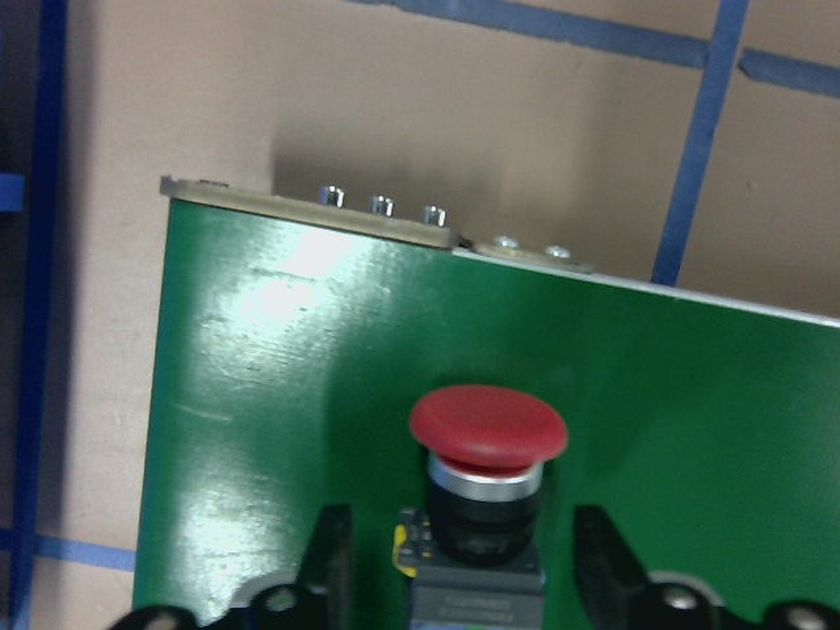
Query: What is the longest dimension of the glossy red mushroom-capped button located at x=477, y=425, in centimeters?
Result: The longest visible dimension of the glossy red mushroom-capped button located at x=477, y=425 is 4.0 centimeters.
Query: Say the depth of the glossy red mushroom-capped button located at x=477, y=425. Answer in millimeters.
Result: The distance between the lens and the glossy red mushroom-capped button located at x=477, y=425 is 153 millimeters.
